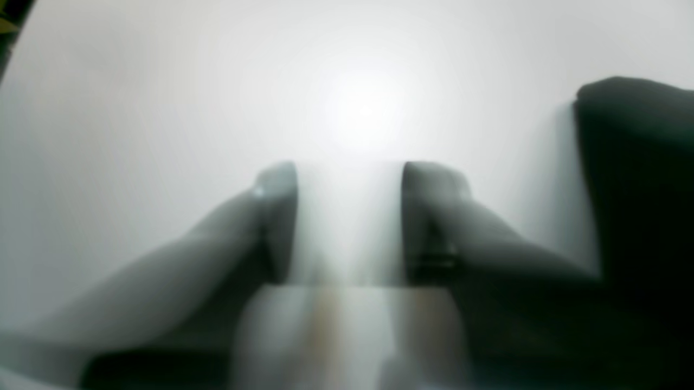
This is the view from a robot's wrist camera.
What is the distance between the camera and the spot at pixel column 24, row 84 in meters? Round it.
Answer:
0.23
